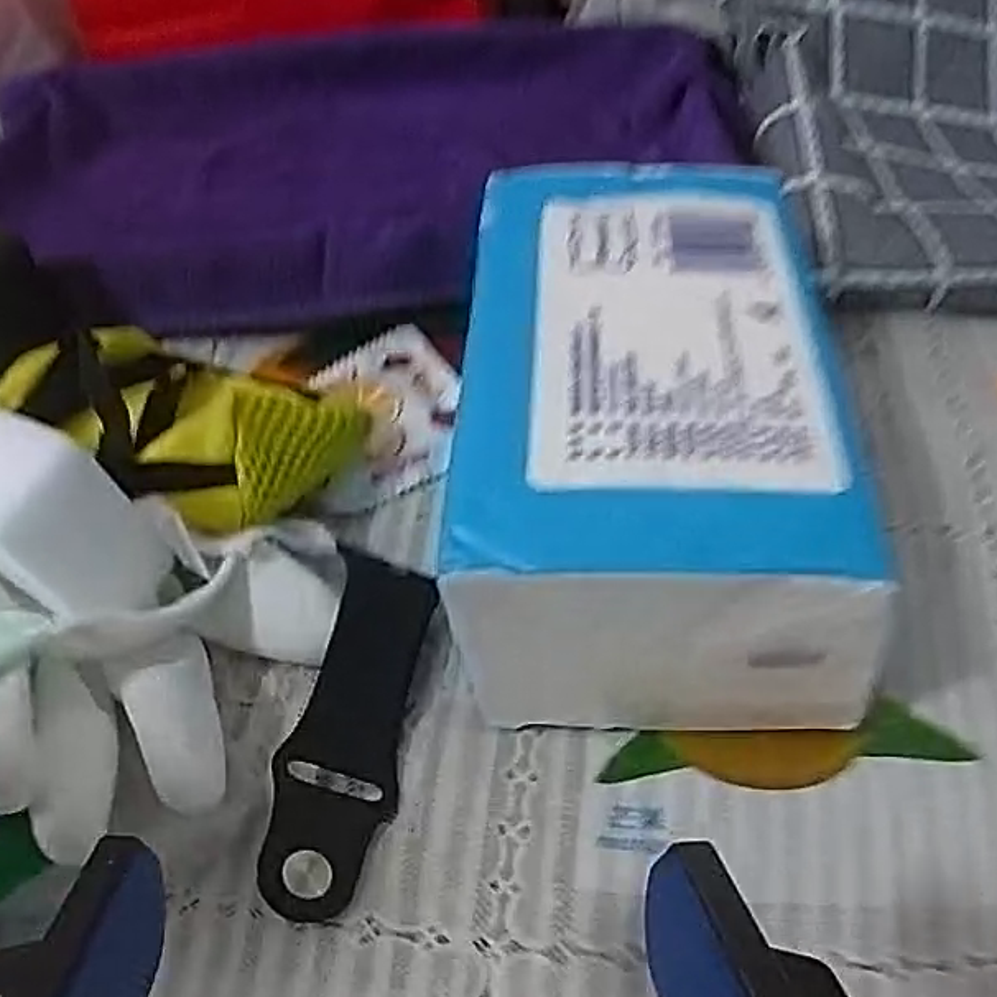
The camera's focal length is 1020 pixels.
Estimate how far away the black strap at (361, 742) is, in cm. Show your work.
Real size ~ 2.5 cm
Endpoints: (294, 729), (400, 751)
Size in pixels = sqrt((400 - 294)**2 + (751 - 729)**2) = 108 px
Distance = focal length * real size / size in pixels = 1020 * 2.5 / 108 = 23.6 cm
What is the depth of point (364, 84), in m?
0.46
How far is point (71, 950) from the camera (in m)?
0.09
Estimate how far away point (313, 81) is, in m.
0.46
